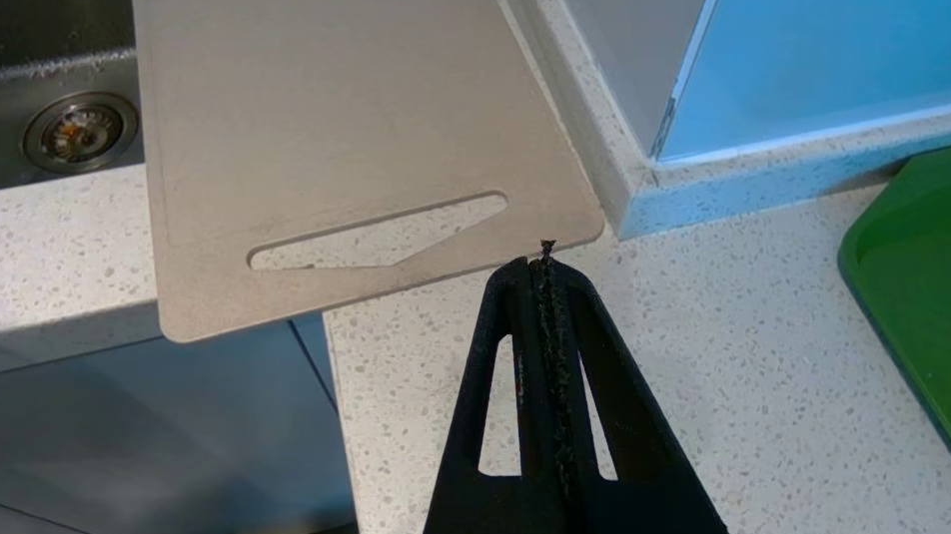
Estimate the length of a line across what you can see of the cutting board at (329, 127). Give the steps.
Physical size: about 26.9 cm
Edge pixels: (145, 143), (555, 108)
Size in pixels = sqrt((555 - 145)^2 + (143 - 108)^2) = 411 px
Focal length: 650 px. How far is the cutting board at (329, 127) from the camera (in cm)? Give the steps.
Depth = focal length * physical size / size in pixels = 650 * 26.9 / 411 = 42.5 cm
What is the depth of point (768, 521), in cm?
30.9
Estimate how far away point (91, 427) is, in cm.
49.9
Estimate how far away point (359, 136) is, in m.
0.421
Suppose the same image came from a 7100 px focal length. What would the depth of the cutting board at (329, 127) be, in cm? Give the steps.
Depth = focal length * physical size / size in pixels = 7100 * 26.9 / 411 = 464.7 cm
